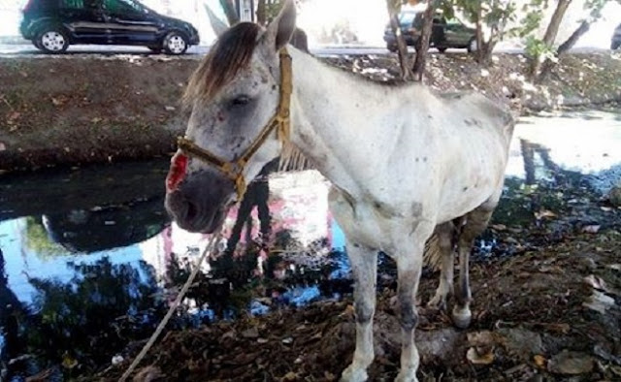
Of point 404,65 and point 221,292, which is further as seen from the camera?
point 404,65

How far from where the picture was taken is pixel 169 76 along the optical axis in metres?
11.6

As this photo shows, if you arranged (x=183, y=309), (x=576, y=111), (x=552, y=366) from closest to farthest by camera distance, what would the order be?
(x=552, y=366) → (x=183, y=309) → (x=576, y=111)

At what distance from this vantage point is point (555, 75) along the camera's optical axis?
18.3m

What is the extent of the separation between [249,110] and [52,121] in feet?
29.3

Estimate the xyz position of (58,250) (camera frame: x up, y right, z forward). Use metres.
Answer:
(-0.72, -3.04, 6.13)

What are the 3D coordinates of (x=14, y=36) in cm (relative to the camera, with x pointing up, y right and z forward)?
(618, -1183, 2028)

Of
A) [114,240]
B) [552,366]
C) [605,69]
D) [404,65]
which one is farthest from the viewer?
[605,69]

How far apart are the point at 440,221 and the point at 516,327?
3.62 feet

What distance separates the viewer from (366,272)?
311 centimetres

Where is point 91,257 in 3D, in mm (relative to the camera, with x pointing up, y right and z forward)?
(-780, -2568, 5965)

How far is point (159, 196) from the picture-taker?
798 centimetres

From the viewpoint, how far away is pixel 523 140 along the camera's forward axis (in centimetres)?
1203

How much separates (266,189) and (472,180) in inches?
212

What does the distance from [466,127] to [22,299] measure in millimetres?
4443

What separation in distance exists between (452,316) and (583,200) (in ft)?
16.1

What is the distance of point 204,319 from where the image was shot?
15.3 feet

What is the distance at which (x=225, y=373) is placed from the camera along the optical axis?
11.4ft

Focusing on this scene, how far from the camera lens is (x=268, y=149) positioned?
2172mm

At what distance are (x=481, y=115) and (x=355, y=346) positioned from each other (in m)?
1.87

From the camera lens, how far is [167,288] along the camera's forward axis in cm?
520

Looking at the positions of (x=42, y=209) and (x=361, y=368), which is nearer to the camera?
(x=361, y=368)

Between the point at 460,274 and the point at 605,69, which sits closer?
the point at 460,274
